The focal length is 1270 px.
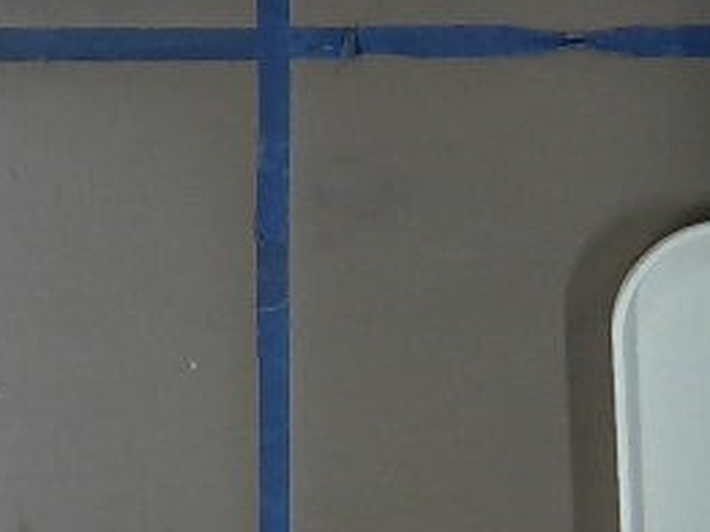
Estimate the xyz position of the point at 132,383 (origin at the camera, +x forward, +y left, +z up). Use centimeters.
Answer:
(40.7, 7.2, -3.8)

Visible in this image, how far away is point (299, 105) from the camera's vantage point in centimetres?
38.9

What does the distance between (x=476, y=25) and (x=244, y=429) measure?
0.15 m

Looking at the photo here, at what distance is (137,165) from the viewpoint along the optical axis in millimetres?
391

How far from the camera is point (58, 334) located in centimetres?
40.2

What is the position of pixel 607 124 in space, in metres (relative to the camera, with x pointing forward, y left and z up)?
(0.396, -0.078, 0.044)

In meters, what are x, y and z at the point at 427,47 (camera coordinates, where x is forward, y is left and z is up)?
(0.387, -0.022, 0.067)

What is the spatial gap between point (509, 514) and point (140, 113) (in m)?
0.18

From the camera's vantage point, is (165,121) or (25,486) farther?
(25,486)

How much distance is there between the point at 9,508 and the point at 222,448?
2.87 inches

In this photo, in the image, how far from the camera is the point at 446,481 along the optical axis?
421mm

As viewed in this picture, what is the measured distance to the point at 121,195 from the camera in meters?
0.39

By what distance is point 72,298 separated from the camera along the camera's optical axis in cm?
39.9

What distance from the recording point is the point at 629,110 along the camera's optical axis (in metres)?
0.40

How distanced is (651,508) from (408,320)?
0.10 m

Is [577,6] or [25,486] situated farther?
[25,486]

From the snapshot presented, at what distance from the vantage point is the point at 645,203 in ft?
1.32

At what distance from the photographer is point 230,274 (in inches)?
15.76

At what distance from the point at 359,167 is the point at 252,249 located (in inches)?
1.66

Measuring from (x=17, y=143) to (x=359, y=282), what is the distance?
0.11 m
